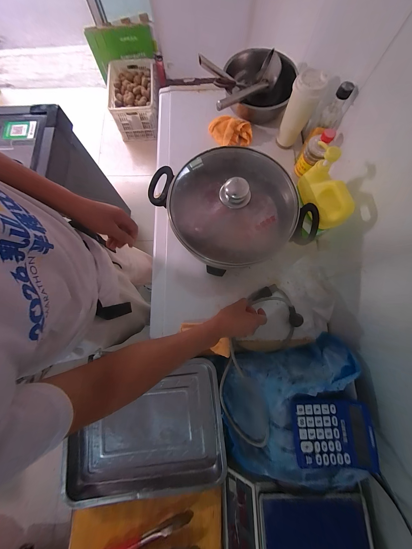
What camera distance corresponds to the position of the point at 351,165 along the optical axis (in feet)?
1.813

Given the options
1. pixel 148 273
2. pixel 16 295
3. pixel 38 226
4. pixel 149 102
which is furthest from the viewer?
pixel 149 102

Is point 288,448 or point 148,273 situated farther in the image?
point 148,273

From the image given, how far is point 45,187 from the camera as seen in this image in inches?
13.88

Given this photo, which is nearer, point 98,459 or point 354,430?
point 354,430

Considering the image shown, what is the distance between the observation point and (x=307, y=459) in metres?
0.373

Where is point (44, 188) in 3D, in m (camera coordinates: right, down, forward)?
(-0.296, -0.157, 0.352)

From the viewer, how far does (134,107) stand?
1.563 metres

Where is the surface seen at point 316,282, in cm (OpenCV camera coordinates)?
(33.0, 2.4, 57.3)

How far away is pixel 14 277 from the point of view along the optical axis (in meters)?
0.225

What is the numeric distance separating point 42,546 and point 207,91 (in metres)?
2.697

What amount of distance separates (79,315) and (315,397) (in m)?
0.503

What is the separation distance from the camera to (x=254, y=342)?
0.563 m

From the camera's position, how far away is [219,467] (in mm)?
480

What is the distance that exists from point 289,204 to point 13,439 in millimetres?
589

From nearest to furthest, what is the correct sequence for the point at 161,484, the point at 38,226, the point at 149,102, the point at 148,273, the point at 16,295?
the point at 16,295 → the point at 38,226 → the point at 161,484 → the point at 148,273 → the point at 149,102

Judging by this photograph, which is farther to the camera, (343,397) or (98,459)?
(98,459)

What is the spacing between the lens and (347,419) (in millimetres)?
386

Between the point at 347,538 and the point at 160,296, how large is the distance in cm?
68.5

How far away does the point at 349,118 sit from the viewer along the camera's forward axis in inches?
20.01

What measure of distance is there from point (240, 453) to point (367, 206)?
652 mm

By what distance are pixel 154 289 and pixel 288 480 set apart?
54.5 centimetres

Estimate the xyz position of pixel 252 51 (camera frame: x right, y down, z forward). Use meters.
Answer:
(0.168, -0.809, 0.698)
